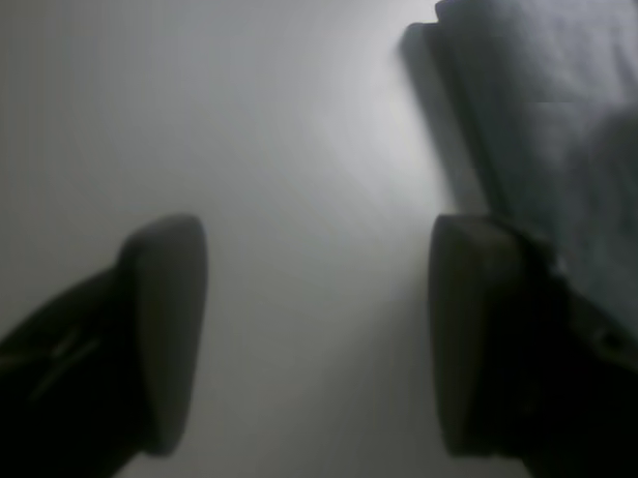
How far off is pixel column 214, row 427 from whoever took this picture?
Around 14.7 cm.
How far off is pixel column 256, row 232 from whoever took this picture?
Around 16.7 cm.
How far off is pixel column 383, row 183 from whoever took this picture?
Around 18.9 cm.
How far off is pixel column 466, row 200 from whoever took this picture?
Around 20.2 cm.
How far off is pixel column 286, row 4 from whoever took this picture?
Around 19.4 cm.
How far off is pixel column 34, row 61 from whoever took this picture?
Around 15.4 cm.
